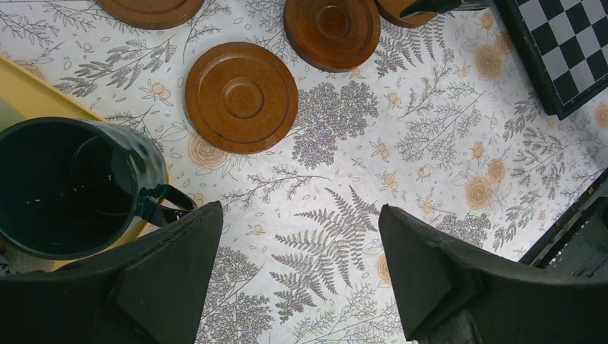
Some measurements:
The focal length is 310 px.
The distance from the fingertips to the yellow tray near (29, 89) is 10.7 inches.
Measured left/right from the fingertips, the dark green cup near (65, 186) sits 7.3 inches to the left.
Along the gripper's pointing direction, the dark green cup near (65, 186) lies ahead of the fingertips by 2.5 inches.
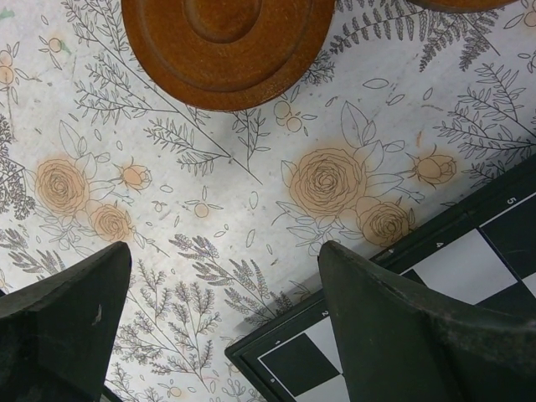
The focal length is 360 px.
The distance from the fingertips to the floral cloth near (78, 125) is 5.4 inches.
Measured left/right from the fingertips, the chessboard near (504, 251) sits 5.5 inches to the right.
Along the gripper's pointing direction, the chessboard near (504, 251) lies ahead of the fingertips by 0.6 inches.
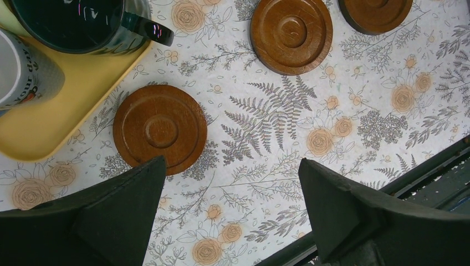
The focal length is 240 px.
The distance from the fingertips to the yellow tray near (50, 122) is 9.6 inches.
